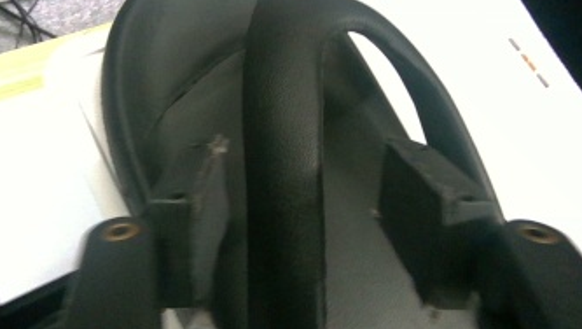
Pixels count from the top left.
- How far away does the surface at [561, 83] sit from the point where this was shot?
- 48.3 cm
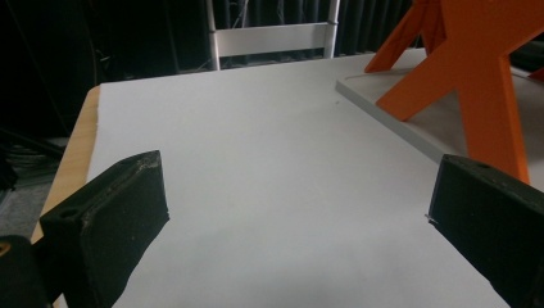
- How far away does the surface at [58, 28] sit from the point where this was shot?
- 121.2 cm
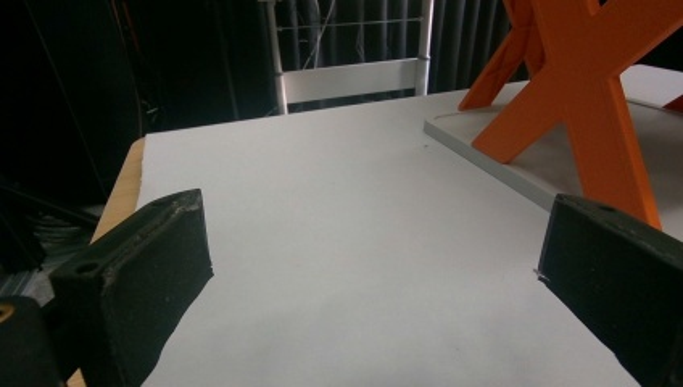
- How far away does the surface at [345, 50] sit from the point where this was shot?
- 243.6 cm
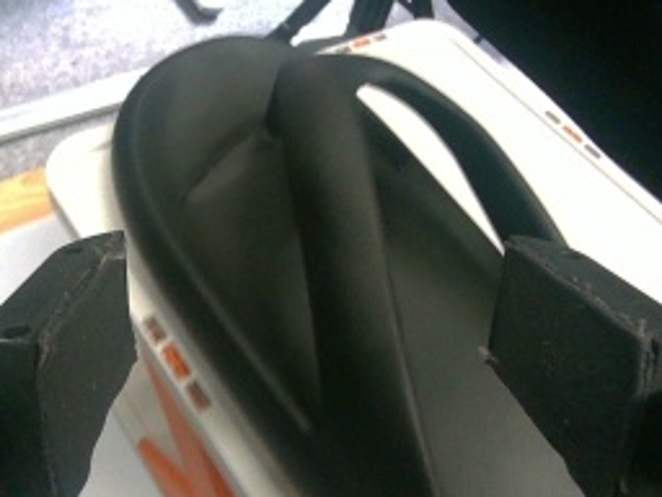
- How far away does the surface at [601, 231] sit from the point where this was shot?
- 51.4 cm
